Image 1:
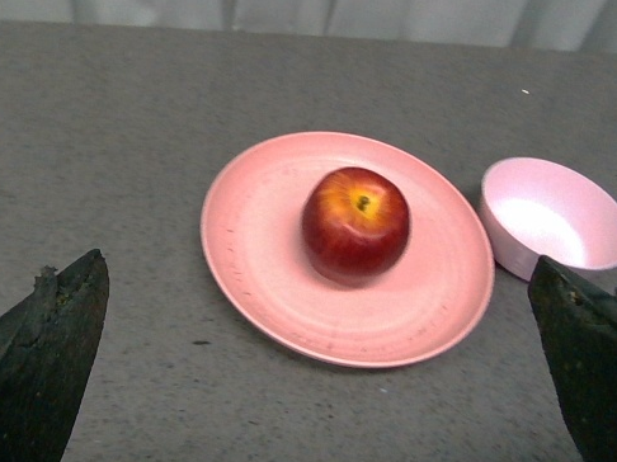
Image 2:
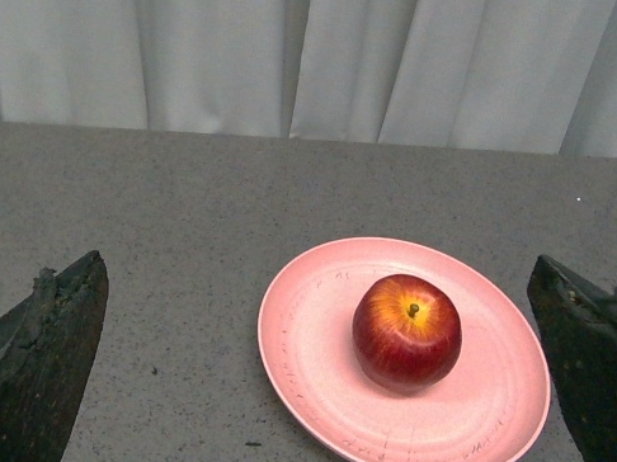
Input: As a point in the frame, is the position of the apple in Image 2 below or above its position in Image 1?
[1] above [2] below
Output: 2
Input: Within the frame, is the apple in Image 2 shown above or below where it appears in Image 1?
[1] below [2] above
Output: 1
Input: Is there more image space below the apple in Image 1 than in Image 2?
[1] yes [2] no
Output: 1
